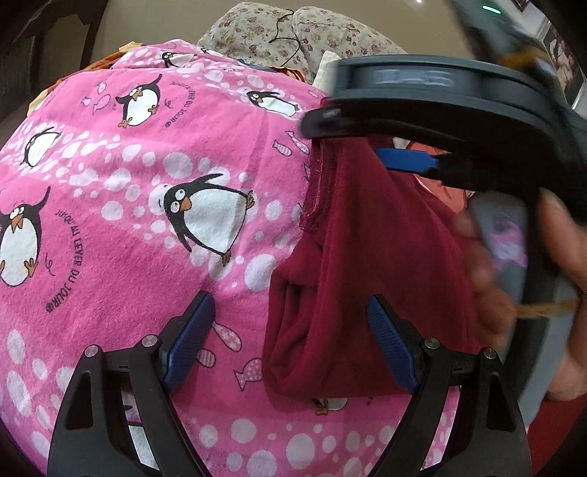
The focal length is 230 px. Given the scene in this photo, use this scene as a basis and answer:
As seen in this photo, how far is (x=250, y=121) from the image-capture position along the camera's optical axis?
0.139 meters

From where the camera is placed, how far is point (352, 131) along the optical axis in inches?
3.97

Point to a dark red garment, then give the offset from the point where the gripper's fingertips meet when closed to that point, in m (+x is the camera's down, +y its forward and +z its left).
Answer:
(352, 264), offset (-0.022, -0.017, -0.033)

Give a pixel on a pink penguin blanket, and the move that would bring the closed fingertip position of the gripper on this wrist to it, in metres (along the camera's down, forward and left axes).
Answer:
(128, 206), offset (-0.054, -0.028, 0.091)

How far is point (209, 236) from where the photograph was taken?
0.397 ft

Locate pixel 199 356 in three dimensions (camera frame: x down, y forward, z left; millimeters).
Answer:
(56, 91, 43)

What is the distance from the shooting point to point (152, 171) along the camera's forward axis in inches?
4.49

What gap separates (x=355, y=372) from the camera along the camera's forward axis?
0.105 m

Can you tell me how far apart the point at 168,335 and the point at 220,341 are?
0.033m

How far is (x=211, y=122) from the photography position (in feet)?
0.420

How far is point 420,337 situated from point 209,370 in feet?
0.314

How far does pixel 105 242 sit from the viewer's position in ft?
0.279

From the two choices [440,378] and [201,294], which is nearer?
[440,378]

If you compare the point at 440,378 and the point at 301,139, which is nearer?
the point at 440,378

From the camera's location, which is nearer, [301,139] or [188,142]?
[188,142]

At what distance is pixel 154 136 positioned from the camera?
4.57 inches

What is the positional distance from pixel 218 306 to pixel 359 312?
7.5 centimetres

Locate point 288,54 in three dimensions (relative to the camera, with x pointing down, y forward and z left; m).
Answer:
(-0.587, 0.538, 0.004)

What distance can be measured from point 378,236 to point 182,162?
0.127 m
